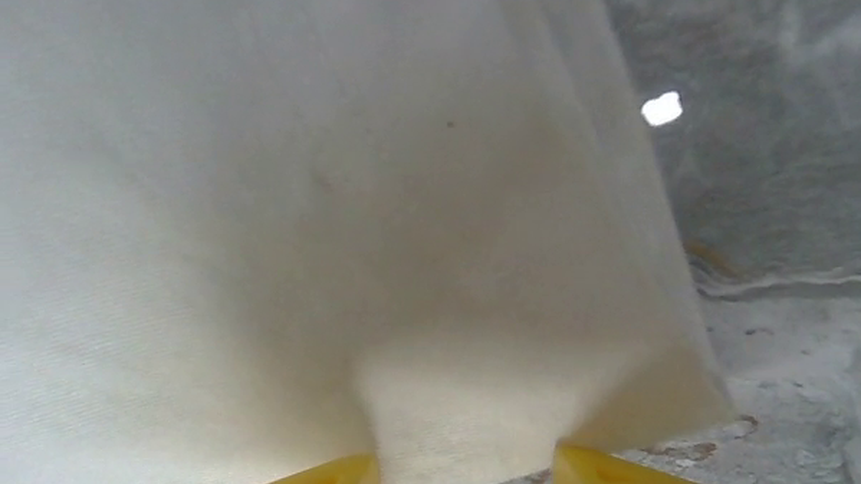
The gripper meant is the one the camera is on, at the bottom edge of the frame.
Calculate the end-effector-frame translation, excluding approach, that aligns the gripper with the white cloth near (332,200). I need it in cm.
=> left 1.8 centimetres and up 4.9 centimetres
